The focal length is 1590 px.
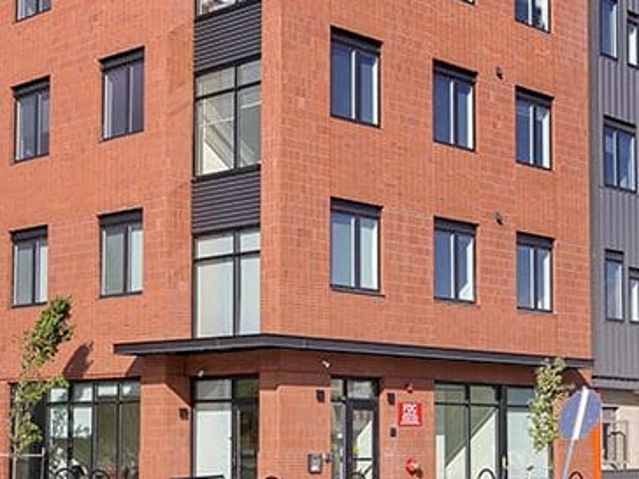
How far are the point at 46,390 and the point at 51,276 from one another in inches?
131

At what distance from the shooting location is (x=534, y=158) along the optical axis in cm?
3878

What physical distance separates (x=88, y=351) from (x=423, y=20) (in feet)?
34.6

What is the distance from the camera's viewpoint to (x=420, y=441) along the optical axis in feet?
113

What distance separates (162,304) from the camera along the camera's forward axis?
33.9 m

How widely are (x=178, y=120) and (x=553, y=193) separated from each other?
10.2 m

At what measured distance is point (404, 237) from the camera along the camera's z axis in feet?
112

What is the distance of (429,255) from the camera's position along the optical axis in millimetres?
34862

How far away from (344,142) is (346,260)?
2.43m

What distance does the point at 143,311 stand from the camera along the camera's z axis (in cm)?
3446

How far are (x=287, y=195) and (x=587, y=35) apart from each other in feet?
41.7

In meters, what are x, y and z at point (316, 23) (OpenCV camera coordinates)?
(-0.05, -4.43, 32.54)

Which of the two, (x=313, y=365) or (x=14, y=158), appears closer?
(x=313, y=365)

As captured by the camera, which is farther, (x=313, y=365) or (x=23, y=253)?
(x=23, y=253)

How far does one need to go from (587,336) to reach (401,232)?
8.11 meters

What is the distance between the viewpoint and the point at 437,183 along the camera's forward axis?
3532cm

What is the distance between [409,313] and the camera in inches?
1349

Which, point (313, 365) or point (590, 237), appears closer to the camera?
point (313, 365)

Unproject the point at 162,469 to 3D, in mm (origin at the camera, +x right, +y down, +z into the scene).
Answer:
(-3268, 4772, 33403)

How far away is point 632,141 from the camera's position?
43342mm

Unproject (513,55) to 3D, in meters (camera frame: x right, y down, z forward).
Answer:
(4.63, -4.40, 37.97)
